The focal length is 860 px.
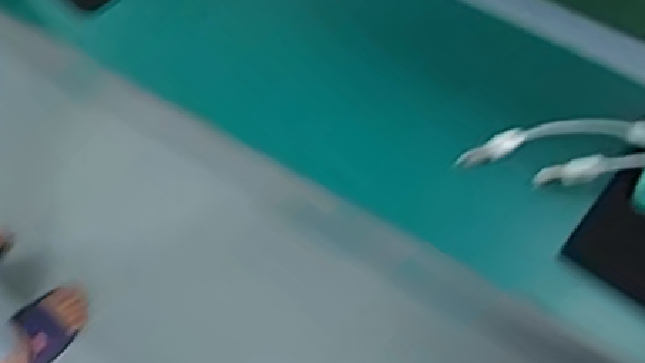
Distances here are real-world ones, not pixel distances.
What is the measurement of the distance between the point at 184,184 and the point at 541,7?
0.66 m

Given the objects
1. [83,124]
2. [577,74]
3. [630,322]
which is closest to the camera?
[630,322]

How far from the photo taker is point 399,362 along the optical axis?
135.5 centimetres

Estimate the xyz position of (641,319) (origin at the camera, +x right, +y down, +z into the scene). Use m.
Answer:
(0.260, 0.114, 0.721)

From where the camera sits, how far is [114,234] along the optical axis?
1356 mm

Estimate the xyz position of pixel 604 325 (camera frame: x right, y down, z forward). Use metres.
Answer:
(0.228, 0.117, 0.713)

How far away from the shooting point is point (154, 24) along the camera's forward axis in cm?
92.8

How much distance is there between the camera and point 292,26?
0.94 m

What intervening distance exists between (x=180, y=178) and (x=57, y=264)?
246 millimetres

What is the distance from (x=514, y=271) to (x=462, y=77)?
0.872ft

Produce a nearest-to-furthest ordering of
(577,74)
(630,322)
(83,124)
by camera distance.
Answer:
1. (630,322)
2. (577,74)
3. (83,124)

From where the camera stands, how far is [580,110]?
2.911 ft

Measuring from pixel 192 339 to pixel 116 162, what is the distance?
30.6cm

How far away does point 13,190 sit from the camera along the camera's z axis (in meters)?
1.33

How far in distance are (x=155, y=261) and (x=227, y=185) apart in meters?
0.17

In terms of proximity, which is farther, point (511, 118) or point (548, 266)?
point (511, 118)

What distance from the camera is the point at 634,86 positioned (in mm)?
875

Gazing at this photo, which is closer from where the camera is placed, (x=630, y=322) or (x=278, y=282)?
(x=630, y=322)

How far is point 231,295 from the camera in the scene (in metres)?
1.36

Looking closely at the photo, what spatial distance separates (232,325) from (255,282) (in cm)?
7.7

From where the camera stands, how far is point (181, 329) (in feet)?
4.41

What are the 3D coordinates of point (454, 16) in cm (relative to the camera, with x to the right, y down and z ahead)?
(13.7, -17.2, 92.0)

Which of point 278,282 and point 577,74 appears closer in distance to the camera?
point 577,74
